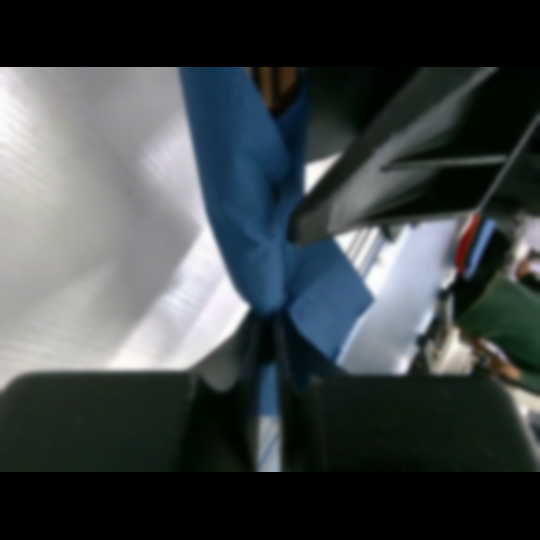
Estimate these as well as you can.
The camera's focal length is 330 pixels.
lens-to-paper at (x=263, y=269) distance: 0.12 m
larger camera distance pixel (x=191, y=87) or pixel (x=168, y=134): pixel (x=168, y=134)
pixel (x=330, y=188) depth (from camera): 0.10 m
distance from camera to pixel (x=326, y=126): 0.14 m
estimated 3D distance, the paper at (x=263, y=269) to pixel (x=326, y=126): 0.07 m
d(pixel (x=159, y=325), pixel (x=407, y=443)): 0.19 m
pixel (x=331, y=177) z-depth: 0.10 m
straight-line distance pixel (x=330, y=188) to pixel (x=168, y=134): 0.10 m
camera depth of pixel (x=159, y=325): 0.20 m
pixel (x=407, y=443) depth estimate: 0.03 m
